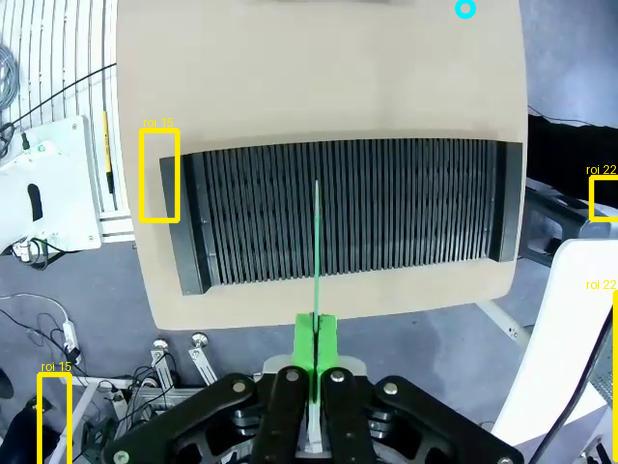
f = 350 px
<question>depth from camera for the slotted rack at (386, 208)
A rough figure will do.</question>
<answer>45 centimetres</answer>
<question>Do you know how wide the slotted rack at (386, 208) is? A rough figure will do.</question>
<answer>18 centimetres</answer>
